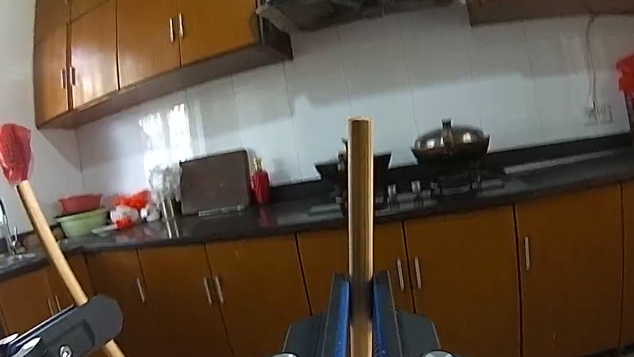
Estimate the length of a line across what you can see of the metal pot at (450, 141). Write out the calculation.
Real size: about 27.5 cm
Opposite edges: (415, 142), (489, 138)
Size in the image = sqrt((489 - 415)^2 + (142 - 138)^2) = 74 px
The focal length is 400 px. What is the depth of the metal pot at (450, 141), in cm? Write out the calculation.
Distance = focal length * real size / size in the image = 400 * 27.5 / 74 = 148.6 cm
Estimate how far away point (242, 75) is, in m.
1.881
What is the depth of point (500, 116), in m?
1.695
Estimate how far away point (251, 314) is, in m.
1.381
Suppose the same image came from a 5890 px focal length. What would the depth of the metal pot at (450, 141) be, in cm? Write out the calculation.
Distance = focal length * real size / size in the image = 5890 * 27.5 / 74 = 2188.9 cm
